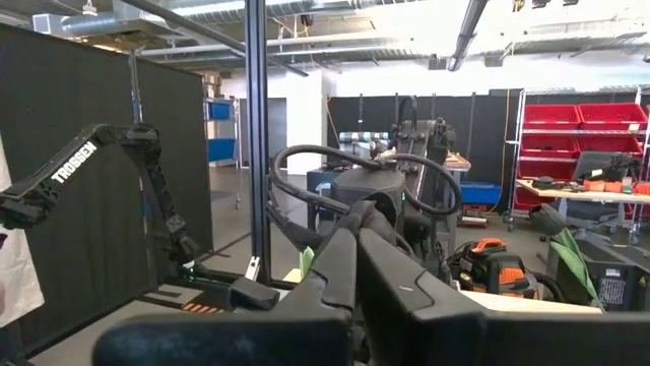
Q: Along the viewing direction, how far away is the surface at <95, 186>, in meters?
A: ~2.02 m
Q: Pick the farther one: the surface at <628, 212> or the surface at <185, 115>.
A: the surface at <628, 212>
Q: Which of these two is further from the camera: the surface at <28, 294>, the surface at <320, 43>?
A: the surface at <320, 43>
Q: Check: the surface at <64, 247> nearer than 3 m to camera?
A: yes
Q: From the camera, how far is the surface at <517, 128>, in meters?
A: ~3.88 m
